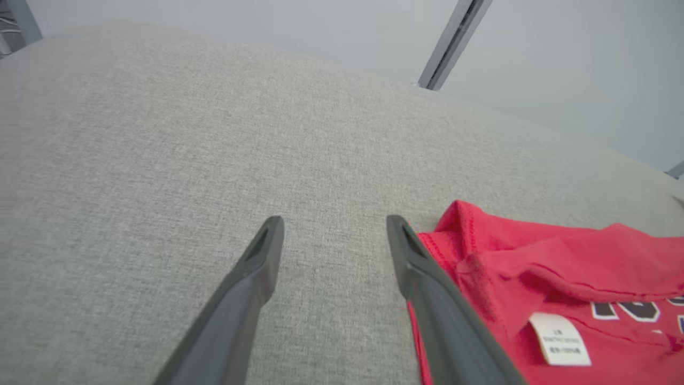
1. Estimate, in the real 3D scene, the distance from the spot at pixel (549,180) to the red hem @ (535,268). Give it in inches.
6.8 in
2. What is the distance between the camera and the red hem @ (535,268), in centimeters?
14.8 cm
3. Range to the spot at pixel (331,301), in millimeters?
137 mm
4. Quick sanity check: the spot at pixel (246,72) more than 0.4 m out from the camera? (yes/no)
no
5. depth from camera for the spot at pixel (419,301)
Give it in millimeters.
73 mm
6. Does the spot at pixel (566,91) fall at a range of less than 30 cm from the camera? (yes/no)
no
